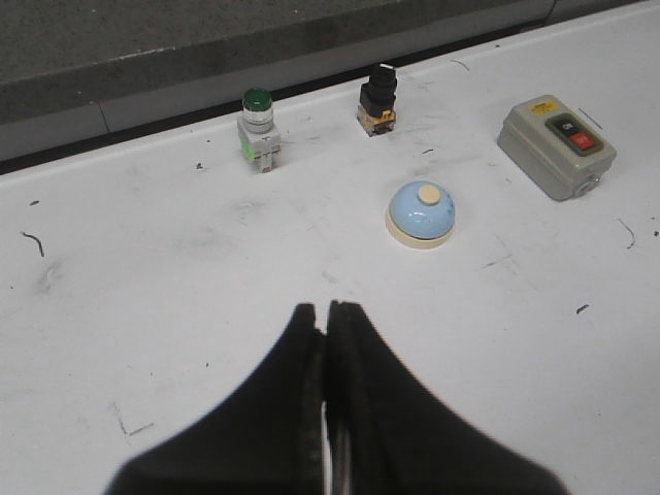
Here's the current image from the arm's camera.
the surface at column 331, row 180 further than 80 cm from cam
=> No
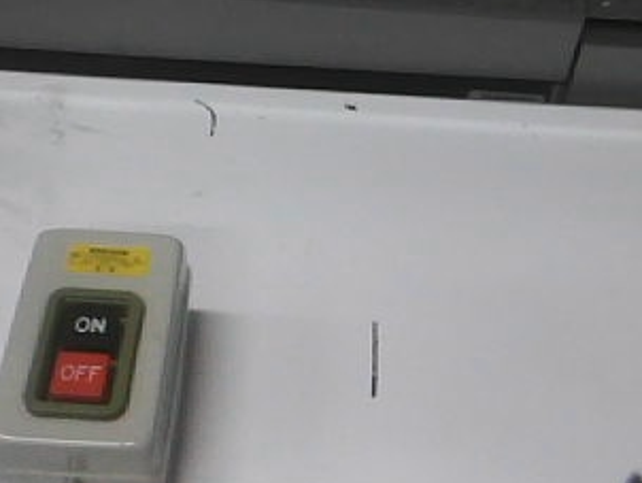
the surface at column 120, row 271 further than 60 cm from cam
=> No
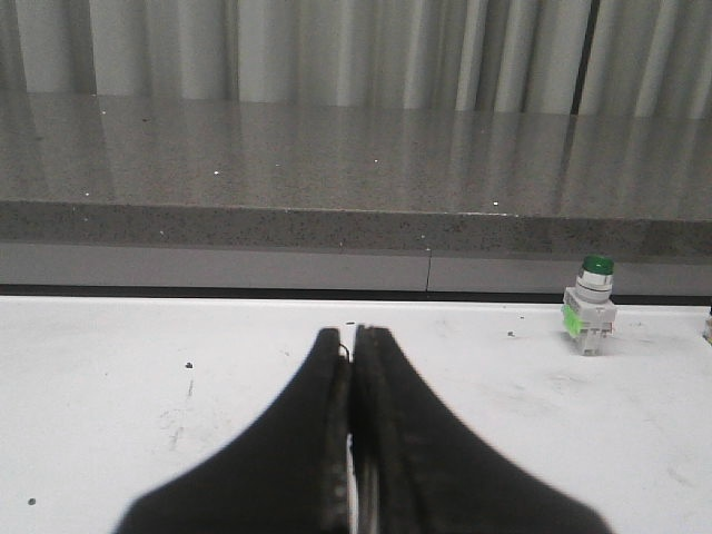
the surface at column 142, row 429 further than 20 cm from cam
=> Yes
